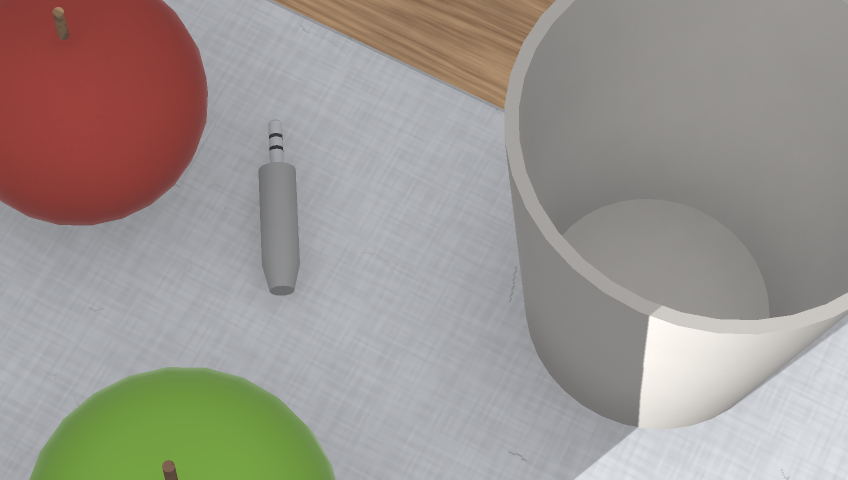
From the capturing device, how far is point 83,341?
18.21 inches

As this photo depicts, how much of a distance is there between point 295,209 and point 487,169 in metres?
0.052

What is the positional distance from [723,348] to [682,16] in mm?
83

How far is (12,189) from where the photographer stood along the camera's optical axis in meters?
0.441

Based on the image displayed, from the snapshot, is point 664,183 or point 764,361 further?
point 664,183

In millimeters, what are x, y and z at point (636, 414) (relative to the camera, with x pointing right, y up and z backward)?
(50, -41, -448)

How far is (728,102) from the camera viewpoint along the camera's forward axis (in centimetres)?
44.5

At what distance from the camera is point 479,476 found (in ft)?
1.485

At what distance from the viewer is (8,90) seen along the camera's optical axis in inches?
16.94

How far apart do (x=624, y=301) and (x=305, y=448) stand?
78 mm

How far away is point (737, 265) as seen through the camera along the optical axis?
0.475m

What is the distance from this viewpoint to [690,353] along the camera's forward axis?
1.269 ft

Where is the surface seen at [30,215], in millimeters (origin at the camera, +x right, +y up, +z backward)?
(-94, 6, -453)

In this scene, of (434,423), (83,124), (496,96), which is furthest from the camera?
(496,96)

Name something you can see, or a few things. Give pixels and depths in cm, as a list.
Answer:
- cup (679, 196): 48.0 cm

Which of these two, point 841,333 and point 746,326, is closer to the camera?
point 746,326

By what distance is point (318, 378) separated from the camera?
0.461 m

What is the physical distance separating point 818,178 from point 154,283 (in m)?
0.163
